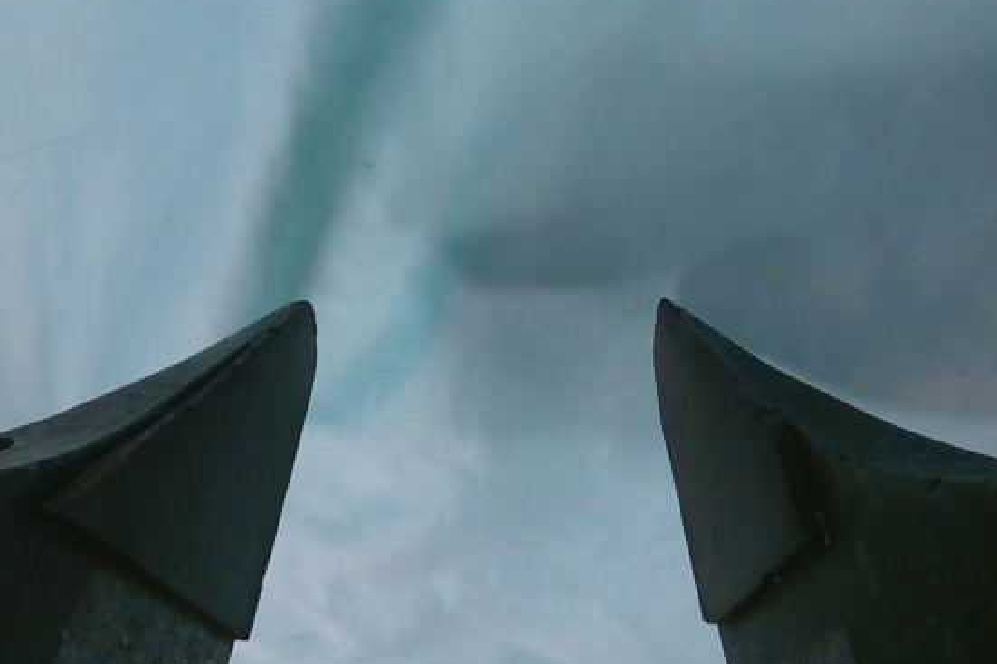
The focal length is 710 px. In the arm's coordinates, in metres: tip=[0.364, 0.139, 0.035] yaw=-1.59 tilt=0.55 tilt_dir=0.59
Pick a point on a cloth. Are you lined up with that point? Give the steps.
Cloth: pixel (482, 78)
Spot straight below the gripper: (515, 275)
Offset right in the picture ~ -0.007 m
Offset up in the picture ~ 0.047 m
Picture right, in the arm's axes = (cos(yaw), sin(yaw)) = (cos(-1.59), sin(-1.59)) = (-0.019, -1.000)
Picture up, in the arm's axes = (-sin(yaw), cos(yaw)) = (1.000, -0.019)
Move = offset right * picture right + offset up * picture up = -0.007 * (-0.019, -1.000) + 0.047 * (1.000, -0.019) = (0.047, 0.006) m
Target = tip + move = (0.364, 0.139) + (0.047, 0.006) = (0.411, 0.145) m
Distance to move = sqrt(0.047**2 + 0.006**2) = 0.047 m
Lined up (within 0.02 m)? 0.047 >= 0.02, so no
